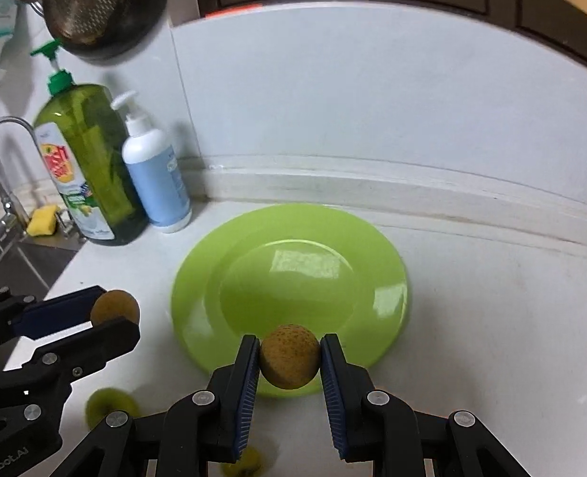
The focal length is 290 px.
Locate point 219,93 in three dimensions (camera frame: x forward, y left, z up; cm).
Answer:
(31.5, 8.7, 17.6)

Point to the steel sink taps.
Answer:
[5,195]

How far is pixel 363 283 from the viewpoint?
265 millimetres

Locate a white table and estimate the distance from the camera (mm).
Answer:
[498,327], 221 mm

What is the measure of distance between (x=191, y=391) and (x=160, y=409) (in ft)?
0.11

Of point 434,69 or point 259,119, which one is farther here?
point 259,119

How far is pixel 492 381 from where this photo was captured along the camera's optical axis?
0.18 metres

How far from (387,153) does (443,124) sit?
77 mm

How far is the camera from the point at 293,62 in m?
0.28

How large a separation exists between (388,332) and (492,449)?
17.3cm

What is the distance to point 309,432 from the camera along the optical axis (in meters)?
0.18

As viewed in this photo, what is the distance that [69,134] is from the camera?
0.784 ft

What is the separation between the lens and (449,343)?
0.22m

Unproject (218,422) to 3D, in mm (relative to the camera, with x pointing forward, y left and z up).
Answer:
(67, 21, -50)

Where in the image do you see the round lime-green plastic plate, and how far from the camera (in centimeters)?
(333, 241), 31.0 centimeters

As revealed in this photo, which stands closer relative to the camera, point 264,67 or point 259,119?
point 264,67

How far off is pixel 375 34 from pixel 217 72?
180 millimetres

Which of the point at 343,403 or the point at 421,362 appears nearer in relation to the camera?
the point at 343,403

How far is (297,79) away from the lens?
28.7 centimetres

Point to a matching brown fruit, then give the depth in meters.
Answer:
(289,356), 0.104 meters

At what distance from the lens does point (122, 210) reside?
1.088 feet
